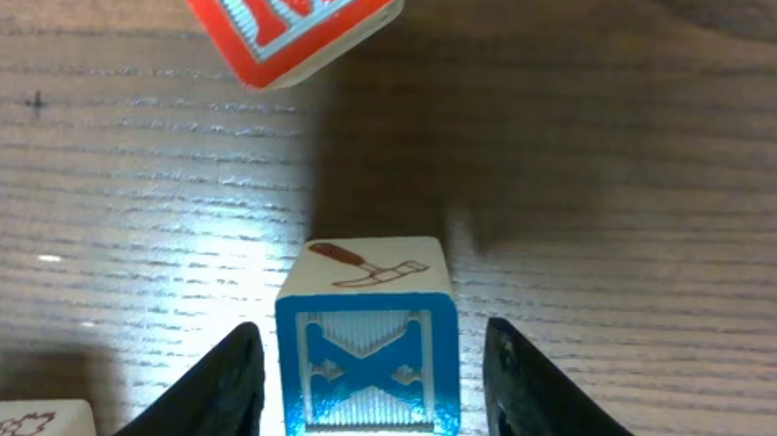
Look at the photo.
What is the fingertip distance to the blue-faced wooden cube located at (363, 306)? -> 1.7 cm
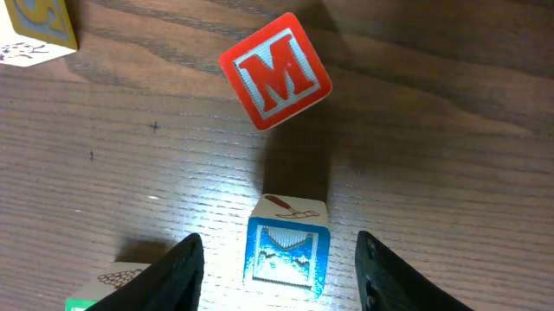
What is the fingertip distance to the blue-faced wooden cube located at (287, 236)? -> 1.0 cm
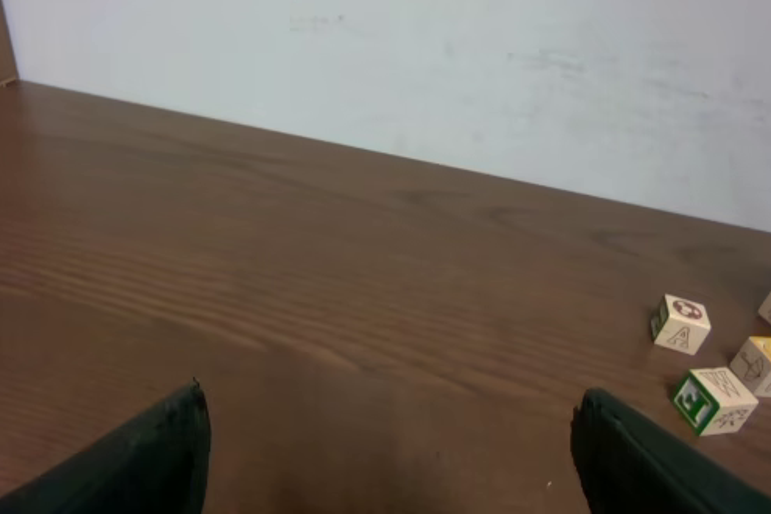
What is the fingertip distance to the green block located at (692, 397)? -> 30.4 cm
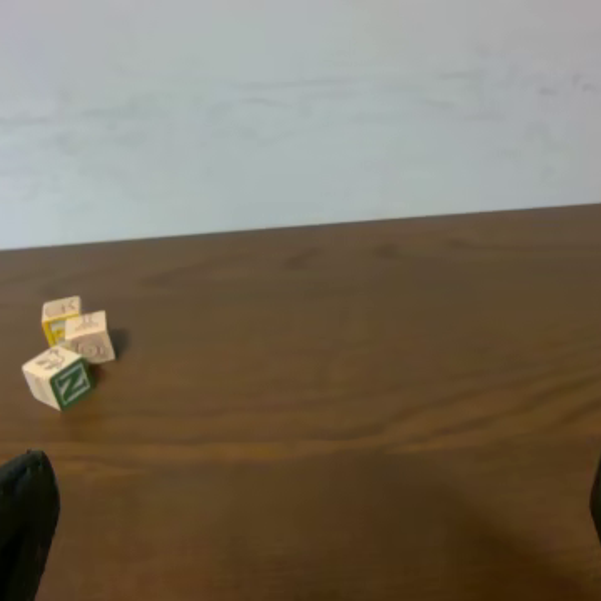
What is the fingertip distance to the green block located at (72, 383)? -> 32.4 cm
